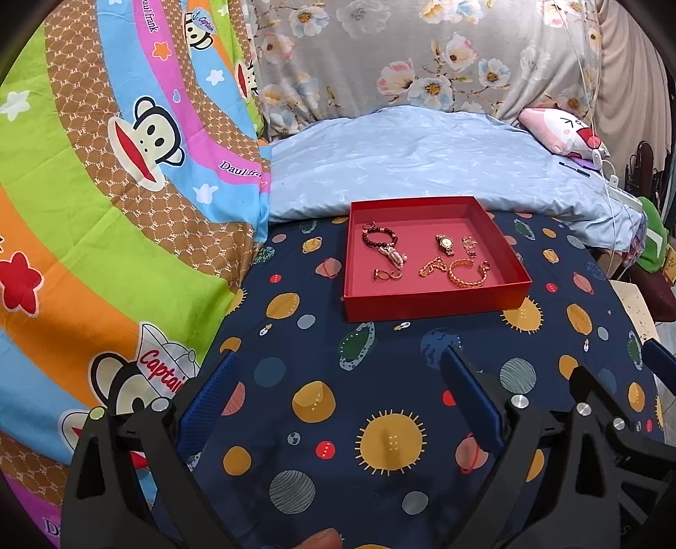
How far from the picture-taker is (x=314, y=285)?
1.292ft

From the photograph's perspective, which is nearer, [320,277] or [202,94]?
[320,277]

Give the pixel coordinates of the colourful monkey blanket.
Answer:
(106, 220)

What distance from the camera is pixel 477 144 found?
749 mm

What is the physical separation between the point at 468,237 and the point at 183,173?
57.9cm

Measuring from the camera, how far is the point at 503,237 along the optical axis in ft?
1.099

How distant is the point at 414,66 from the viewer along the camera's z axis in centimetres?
83.7

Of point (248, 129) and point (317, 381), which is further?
point (248, 129)

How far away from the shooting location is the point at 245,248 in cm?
45.1

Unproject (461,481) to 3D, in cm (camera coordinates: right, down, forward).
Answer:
(11.6, 19.5, 16.5)

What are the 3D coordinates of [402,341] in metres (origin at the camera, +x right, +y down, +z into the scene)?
(0.077, 0.081, 0.298)

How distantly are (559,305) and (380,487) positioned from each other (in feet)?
1.117

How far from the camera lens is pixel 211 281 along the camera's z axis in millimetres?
371

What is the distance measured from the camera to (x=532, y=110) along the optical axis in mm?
771

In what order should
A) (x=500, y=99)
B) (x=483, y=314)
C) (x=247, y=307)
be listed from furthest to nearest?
(x=500, y=99)
(x=247, y=307)
(x=483, y=314)

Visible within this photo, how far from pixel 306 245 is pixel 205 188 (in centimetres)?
26.7

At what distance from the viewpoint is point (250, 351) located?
31.8 centimetres

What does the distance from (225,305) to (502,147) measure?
0.995m
